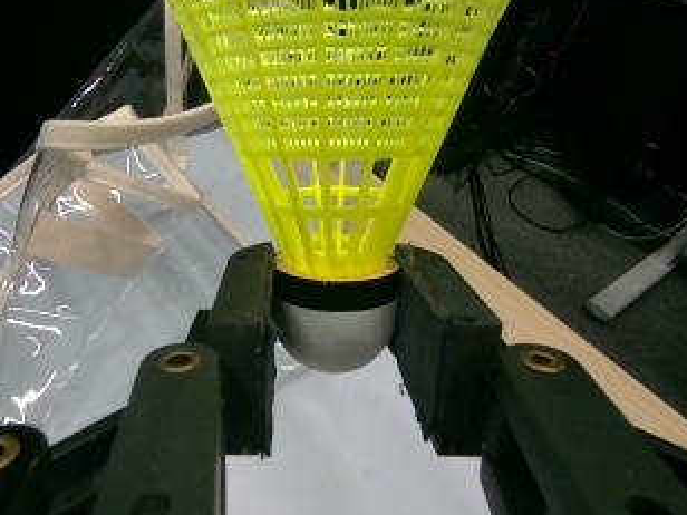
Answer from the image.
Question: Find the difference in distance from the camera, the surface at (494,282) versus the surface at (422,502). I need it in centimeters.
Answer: It's 17.4 cm farther away.

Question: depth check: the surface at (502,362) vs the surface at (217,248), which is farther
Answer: That would be the surface at (217,248).

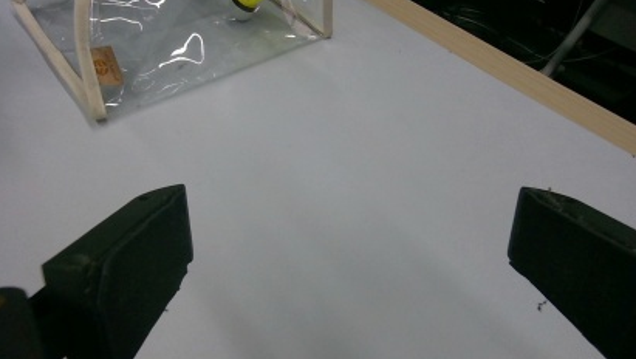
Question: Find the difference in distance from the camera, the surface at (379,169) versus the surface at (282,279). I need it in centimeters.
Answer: It's 5.9 cm farther away.

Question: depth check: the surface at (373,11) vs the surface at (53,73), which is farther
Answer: That would be the surface at (373,11).

